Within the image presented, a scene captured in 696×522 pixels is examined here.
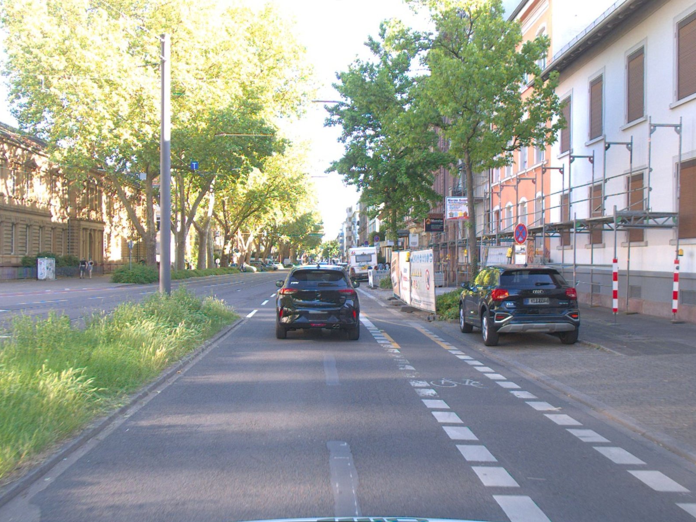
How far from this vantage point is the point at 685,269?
55.6 feet

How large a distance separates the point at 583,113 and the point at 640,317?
8.39 m

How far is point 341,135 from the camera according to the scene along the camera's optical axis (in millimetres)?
40373

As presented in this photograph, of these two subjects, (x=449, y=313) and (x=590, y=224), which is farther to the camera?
(x=590, y=224)

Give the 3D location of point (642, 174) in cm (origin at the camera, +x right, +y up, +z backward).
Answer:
(803, 225, -1931)

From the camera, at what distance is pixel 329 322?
1333cm

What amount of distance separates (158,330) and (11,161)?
48780 millimetres

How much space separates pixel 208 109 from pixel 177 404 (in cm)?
4538

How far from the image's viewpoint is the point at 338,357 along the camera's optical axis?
11.5 metres

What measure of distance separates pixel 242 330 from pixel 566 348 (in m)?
6.97

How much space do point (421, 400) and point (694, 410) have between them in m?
2.93

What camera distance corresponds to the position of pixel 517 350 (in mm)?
12943

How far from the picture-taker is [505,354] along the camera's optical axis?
1255 centimetres

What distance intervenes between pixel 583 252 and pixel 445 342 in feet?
36.7

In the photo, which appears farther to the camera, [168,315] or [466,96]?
[466,96]

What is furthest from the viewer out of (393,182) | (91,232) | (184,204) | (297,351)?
(91,232)

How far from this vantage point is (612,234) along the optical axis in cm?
2123

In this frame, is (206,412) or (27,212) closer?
(206,412)

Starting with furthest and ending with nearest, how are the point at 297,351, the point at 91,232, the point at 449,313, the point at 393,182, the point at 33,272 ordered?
the point at 91,232 > the point at 33,272 > the point at 393,182 > the point at 449,313 > the point at 297,351

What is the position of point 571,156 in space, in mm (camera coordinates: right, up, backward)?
(7826, 3481, -24685)

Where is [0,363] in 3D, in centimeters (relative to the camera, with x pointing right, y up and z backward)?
(-376, -105, -754)

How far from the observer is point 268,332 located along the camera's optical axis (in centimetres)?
1531

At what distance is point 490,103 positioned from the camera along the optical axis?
1795cm
